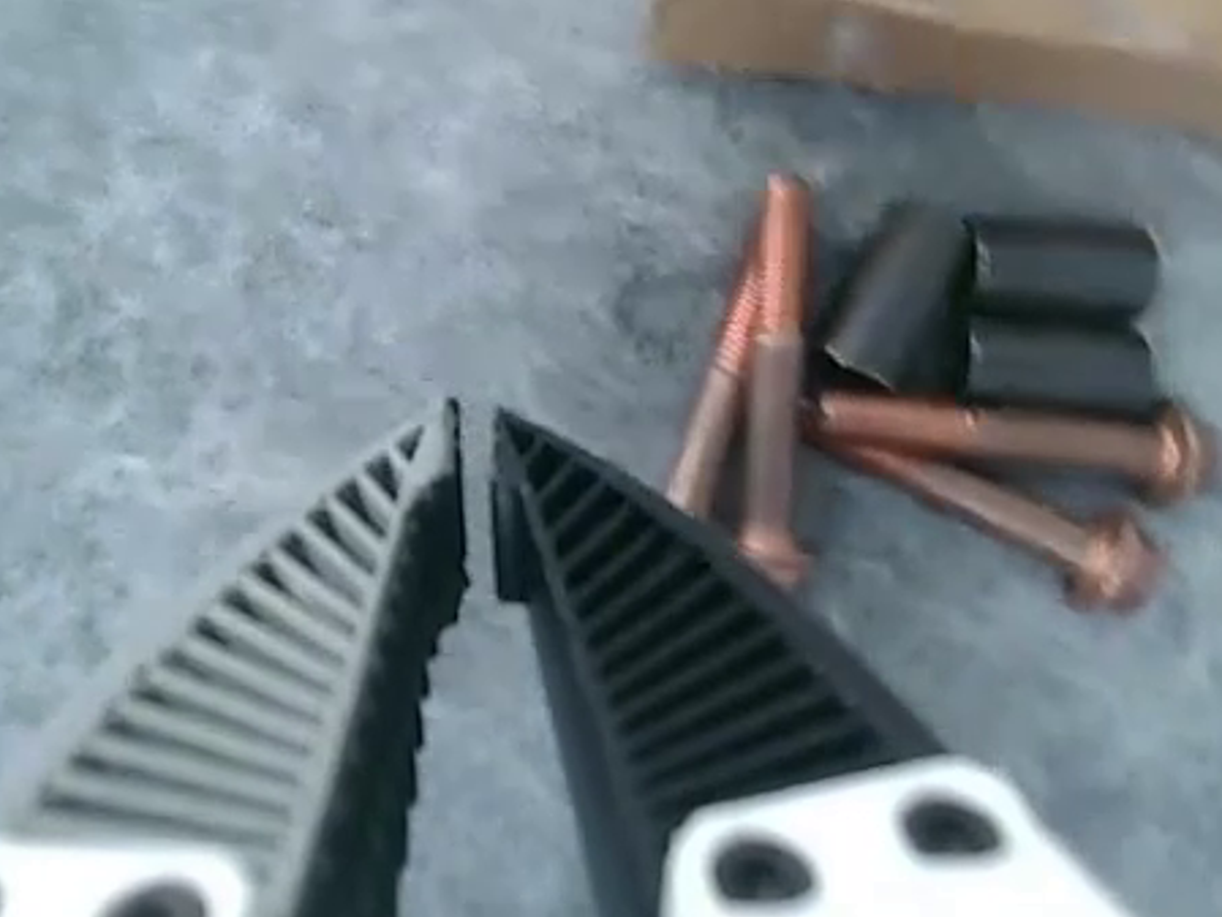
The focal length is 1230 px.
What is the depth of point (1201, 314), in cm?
21.4
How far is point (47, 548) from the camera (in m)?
0.200
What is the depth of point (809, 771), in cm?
8.4
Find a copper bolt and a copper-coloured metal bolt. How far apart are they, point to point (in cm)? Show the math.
Copper bolt: pixel (785, 227), depth ≈ 20.3 cm
Copper-coloured metal bolt: pixel (1166, 455), depth ≈ 20.5 cm
Gap in the image plane ≈ 7.4 cm
Depth gap = 20.5 − 20.3 = 0.2 cm
Straight-line distance = √(gap in the image plane² + depth gap²) = √(7.4² + 0.2²) = 7.4 cm
